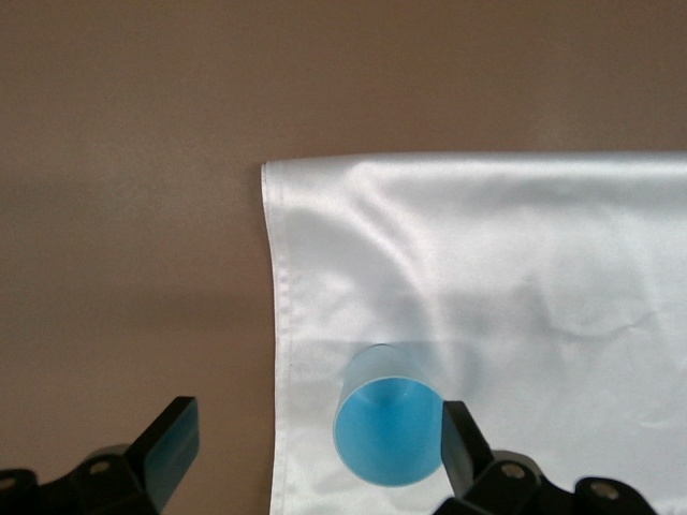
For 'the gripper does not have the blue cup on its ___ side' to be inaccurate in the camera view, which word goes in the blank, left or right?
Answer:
Right.
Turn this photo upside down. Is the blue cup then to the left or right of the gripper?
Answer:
Left.
